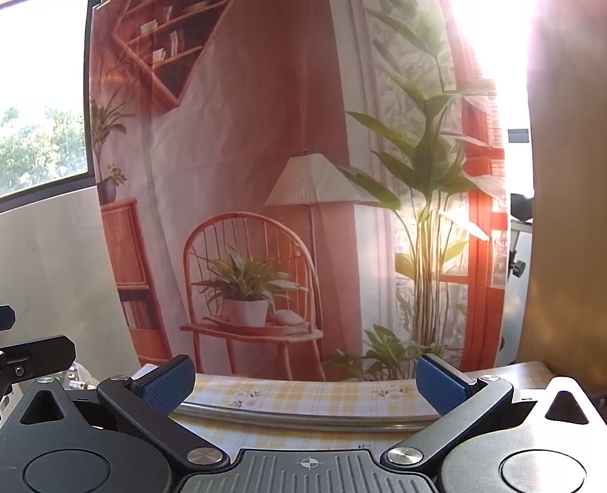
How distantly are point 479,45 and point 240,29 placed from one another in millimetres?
609

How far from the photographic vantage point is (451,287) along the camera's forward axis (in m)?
0.791

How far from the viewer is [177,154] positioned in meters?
0.910

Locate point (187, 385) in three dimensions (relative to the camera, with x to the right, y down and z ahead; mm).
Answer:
(-44, 51, 116)

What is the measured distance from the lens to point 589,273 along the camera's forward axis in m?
0.467

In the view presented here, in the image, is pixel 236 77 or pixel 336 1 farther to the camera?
pixel 236 77

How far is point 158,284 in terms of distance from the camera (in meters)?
1.033

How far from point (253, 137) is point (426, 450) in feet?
2.825

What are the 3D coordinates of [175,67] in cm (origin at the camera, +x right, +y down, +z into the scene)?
(-36.8, -52.7, 84.6)

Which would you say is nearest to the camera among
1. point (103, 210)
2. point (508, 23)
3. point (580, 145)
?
point (580, 145)

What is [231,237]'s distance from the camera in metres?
0.925

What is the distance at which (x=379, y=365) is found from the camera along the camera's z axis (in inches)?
35.56

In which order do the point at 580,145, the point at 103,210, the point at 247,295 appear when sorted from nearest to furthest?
the point at 580,145 < the point at 247,295 < the point at 103,210

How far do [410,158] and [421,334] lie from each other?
449mm

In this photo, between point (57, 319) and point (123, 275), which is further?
point (57, 319)

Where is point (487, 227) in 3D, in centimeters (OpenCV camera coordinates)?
(43.9, -5.3, 73.6)

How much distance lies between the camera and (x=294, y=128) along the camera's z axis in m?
0.808

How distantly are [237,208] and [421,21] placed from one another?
684 mm

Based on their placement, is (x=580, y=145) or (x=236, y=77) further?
(x=236, y=77)

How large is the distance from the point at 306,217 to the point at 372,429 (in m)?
0.537

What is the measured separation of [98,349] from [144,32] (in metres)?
1.283

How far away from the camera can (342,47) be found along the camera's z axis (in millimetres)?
730

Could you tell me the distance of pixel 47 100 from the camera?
3.870 ft
